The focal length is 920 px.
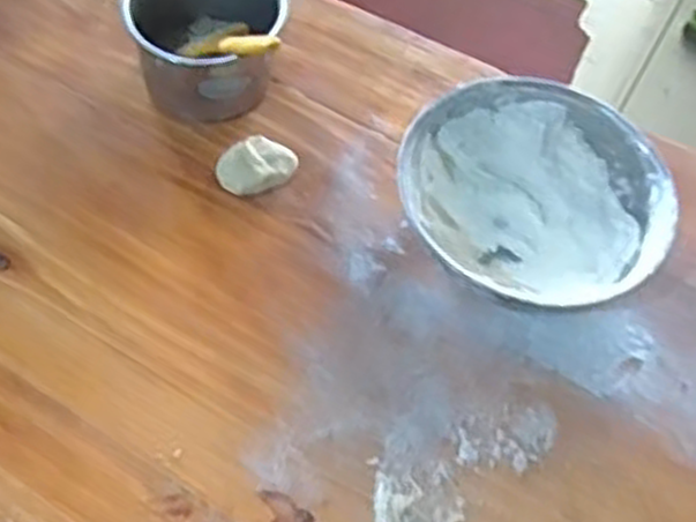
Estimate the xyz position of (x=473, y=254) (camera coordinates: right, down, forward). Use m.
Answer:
(0.098, -0.006, 0.751)

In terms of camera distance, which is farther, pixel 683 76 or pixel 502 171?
pixel 683 76

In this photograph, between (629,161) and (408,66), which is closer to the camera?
(629,161)

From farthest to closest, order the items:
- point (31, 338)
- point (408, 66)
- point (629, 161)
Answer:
point (408, 66) → point (629, 161) → point (31, 338)

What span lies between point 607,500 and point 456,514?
10.5 centimetres

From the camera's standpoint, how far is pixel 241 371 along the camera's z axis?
0.689 metres

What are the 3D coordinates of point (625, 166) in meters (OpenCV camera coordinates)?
(0.221, -0.077, 0.770)

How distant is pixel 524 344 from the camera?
0.725 meters

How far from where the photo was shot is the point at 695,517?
672mm

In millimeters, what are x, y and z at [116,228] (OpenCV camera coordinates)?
(-188, -26, 732)

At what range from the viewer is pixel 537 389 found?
0.707m

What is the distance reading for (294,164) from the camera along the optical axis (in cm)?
76.5

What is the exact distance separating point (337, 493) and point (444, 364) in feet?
0.420

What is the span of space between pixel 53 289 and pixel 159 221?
102 mm

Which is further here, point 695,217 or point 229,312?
point 695,217

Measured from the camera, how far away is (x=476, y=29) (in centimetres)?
206.3

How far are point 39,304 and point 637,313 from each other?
460mm

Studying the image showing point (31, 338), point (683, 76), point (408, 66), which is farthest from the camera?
point (683, 76)

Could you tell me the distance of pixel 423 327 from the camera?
28.42 inches

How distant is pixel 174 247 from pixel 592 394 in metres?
0.333

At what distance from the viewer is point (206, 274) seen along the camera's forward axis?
2.384 ft

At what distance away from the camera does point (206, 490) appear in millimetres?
641

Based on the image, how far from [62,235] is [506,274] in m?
0.354
